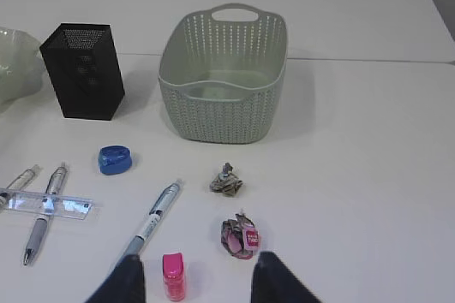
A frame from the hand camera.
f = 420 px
**Give the horizontal offset in the image from the fingertips to the pink pencil sharpener @ column 174, row 266.**
left 15 mm

**Give the horizontal offset in the image from the fingertips to the pen @ column 25, row 178.**
left 200 mm

**Give the horizontal offset in the image from the fingertips to the blue sharpener @ column 115, row 158.**
left 90 mm

**Give the horizontal offset in the image from the fingertips to the ruler @ column 23, row 201.**
left 193 mm

